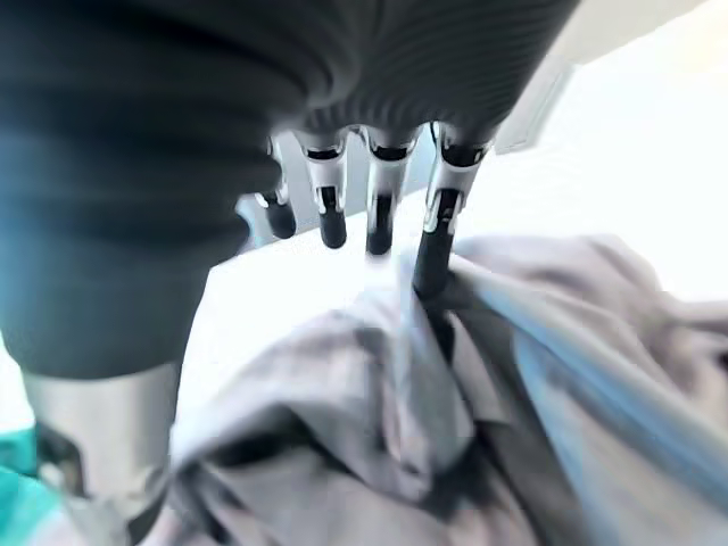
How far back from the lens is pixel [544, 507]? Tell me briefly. About 9.9 centimeters.
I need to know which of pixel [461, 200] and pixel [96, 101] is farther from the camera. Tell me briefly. The farther one is pixel [461, 200].
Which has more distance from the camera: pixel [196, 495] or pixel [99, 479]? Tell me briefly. It's pixel [196, 495].
